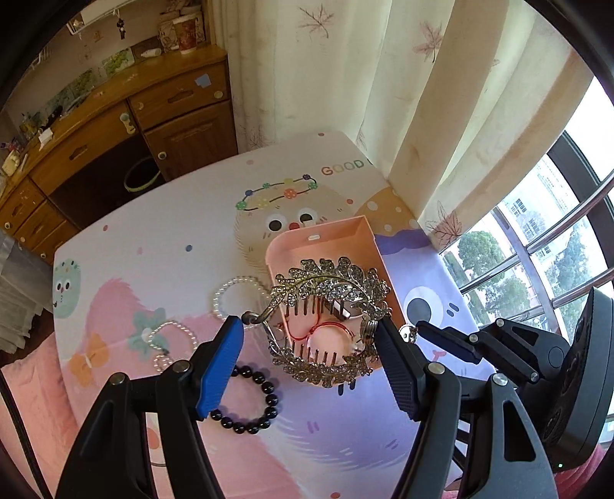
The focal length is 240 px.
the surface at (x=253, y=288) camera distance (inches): 11.4
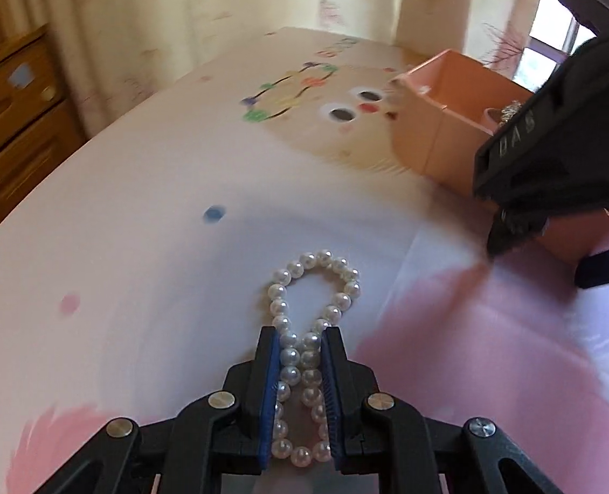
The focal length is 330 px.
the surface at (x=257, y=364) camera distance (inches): 3.5
